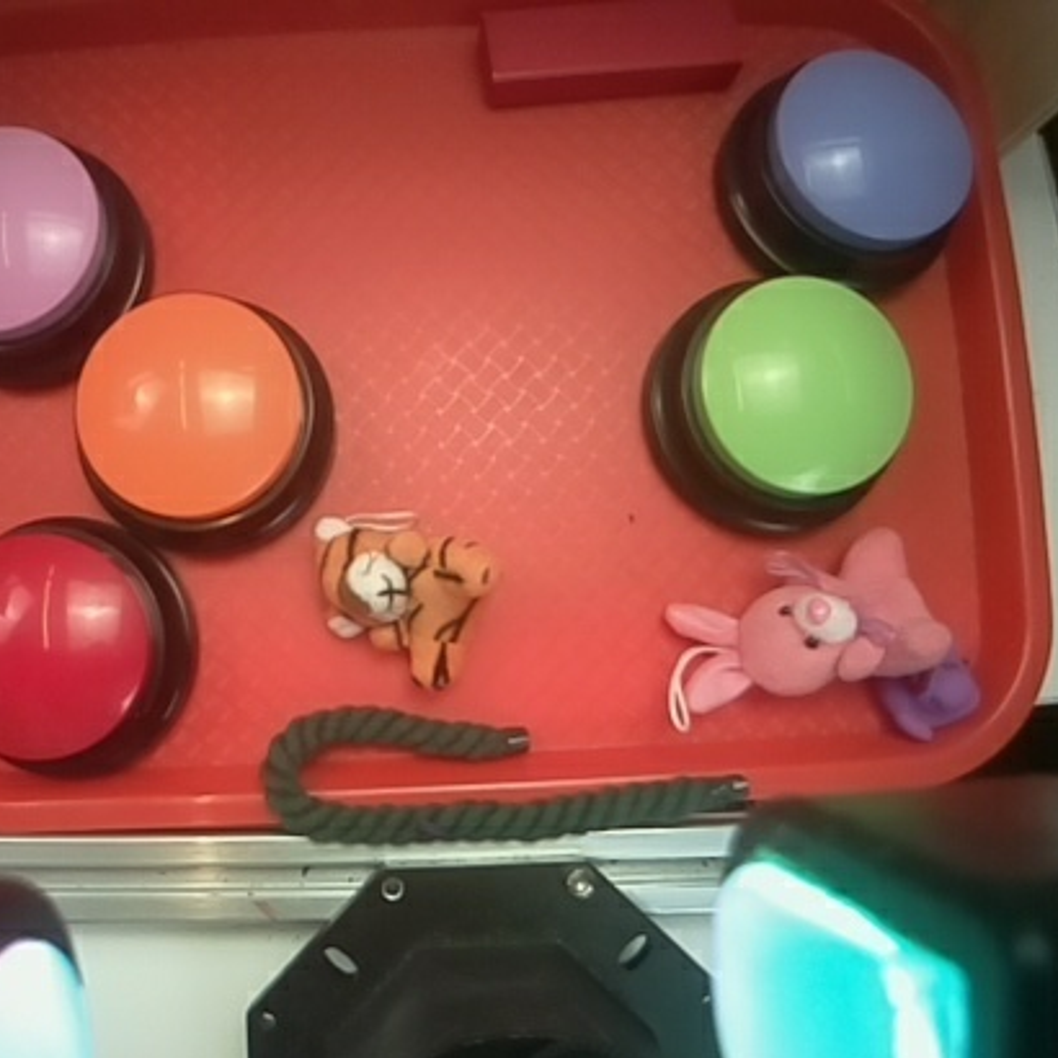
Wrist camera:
Suppose a caption reads 'the orange button at (189, 406) appears on the right side of the tiger'. Is the caption in error?
A) yes
B) no
A
Which of the tiger or the orange button at (189, 406) would come nearer the other if slid leftward in the camera's view?
A) the tiger
B) the orange button
A
